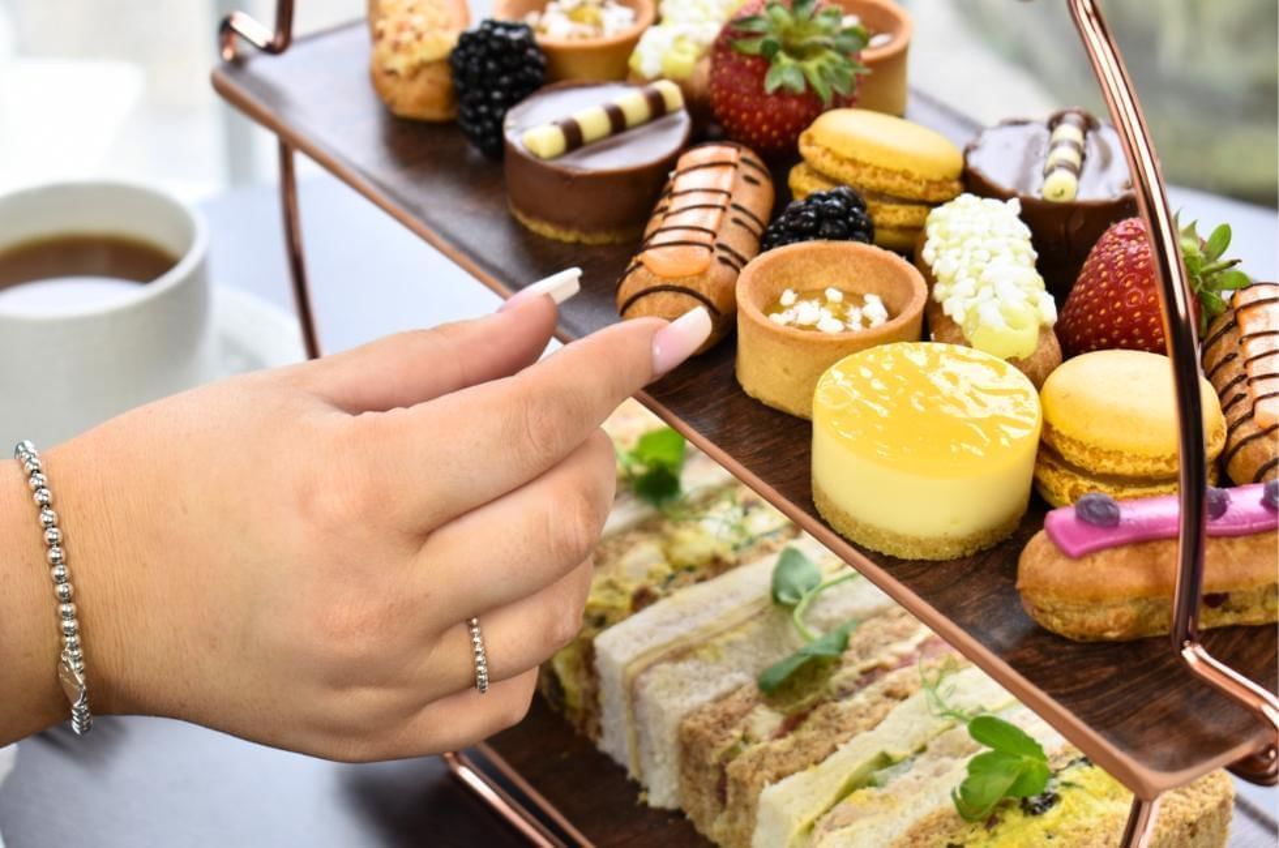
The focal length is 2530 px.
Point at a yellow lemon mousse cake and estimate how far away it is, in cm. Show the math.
Position in the image: (923, 449)
Endpoints: (813, 452), (1038, 444)
Span in pixels = √((1038 - 813)² + (452 - 444)²) = 225 px
Actual span ≈ 4.4 cm
Distance from the camera = focal length · actual span / span in pixels = 2530 · 4.4 / 225 = 49.5 cm
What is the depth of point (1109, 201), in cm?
56.2
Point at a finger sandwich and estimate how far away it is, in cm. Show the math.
Position in the image: (702, 659)
Endpoints: (600, 735), (838, 560)
Span in pixels = √((838 - 600)² + (735 - 560)²) = 295 px
Actual span ≈ 7.4 cm
Distance from the camera = focal length · actual span / span in pixels = 2530 · 7.4 / 295 = 63.5 cm
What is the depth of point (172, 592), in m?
0.495
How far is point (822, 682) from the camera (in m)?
0.623
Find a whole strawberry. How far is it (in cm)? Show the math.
Position in the image: (1134, 288)
Endpoints: (1056, 328), (1228, 244)
Span in pixels = √((1228 - 1056)² + (328 - 244)²) = 191 px
Actual span ≈ 4.0 cm
Distance from the camera = focal length · actual span / span in pixels = 2530 · 4.0 / 191 = 53.0 cm
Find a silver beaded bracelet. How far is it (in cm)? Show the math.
Position in the image: (60, 590)
Endpoints: (31, 444), (86, 731)
Span in pixels = √((86 - 31)² + (731 - 444)²) = 292 px
Actual span ≈ 5.8 cm
Distance from the camera = focal length · actual span / span in pixels = 2530 · 5.8 / 292 = 50.3 cm
